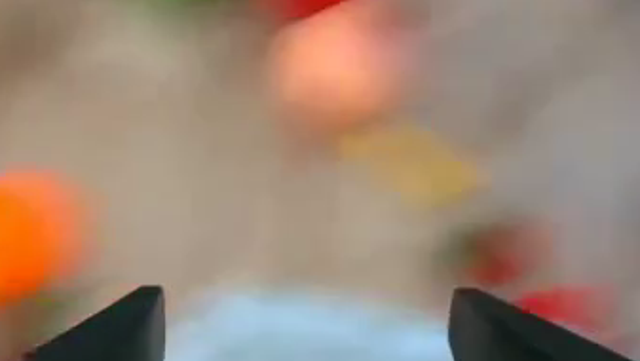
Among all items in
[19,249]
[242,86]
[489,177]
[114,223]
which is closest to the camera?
[19,249]

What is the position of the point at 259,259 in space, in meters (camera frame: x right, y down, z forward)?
(-0.028, 0.036, 0.279)

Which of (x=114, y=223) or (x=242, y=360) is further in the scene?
(x=114, y=223)

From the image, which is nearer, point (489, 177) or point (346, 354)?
point (346, 354)

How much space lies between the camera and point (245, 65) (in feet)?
1.084

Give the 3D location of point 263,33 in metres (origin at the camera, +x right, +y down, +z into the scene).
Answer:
(-0.033, -0.082, 0.346)

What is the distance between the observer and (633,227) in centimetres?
36.7

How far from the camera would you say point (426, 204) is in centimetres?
32.6

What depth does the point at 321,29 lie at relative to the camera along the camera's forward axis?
13.39 inches

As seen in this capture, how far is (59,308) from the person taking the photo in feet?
0.780

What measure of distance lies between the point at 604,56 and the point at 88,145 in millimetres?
343

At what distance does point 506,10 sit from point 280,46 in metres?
0.170

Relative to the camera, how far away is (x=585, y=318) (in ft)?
1.059

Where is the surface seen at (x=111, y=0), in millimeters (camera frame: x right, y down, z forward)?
(-112, -96, 321)

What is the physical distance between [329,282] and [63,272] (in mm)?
118

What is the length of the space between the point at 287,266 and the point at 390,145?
0.095 meters

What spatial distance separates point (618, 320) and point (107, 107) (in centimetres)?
28.1

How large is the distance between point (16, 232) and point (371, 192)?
0.564 ft

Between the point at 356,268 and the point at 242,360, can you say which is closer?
the point at 242,360

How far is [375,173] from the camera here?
32.4 cm

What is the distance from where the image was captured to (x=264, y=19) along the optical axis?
35.1cm

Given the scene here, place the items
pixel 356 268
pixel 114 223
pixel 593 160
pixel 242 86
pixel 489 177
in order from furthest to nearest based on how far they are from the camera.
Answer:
pixel 593 160 > pixel 489 177 > pixel 242 86 > pixel 356 268 > pixel 114 223

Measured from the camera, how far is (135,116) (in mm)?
293
